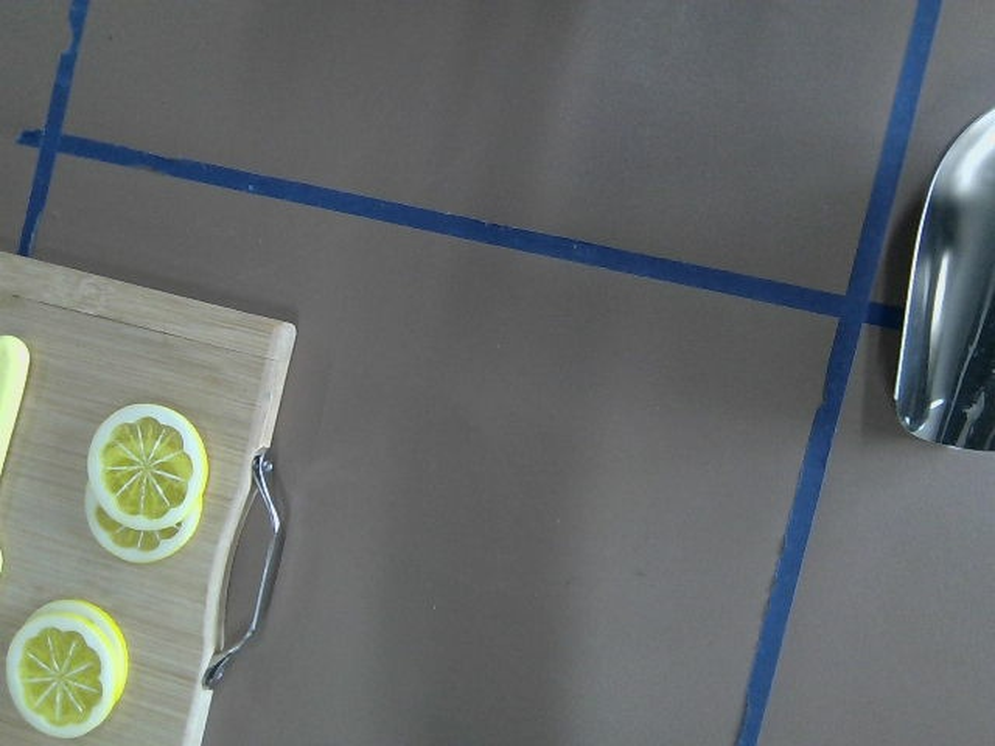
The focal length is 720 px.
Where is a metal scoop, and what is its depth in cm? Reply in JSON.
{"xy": [944, 387], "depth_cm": 30.1}
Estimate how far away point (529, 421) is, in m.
0.336
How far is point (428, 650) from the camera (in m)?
0.343
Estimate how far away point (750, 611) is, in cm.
32.4
